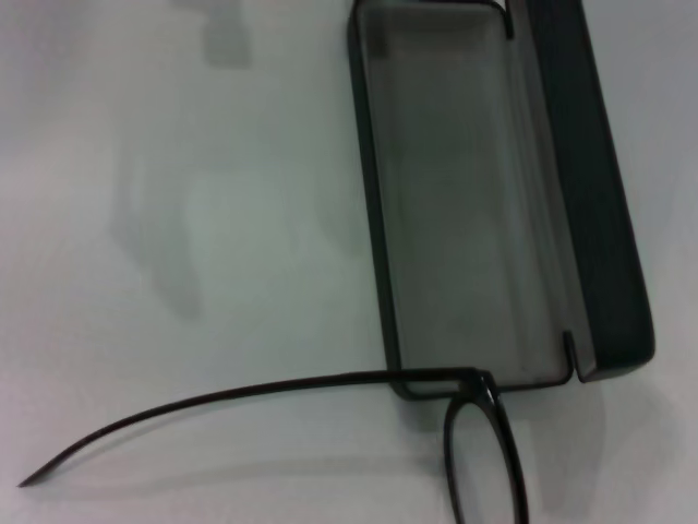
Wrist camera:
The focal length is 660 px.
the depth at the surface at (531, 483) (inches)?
10.3 in

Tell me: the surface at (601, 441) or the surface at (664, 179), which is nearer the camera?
The surface at (601, 441)

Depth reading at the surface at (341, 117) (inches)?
11.1 in

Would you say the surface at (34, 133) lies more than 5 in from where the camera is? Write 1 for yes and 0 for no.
1

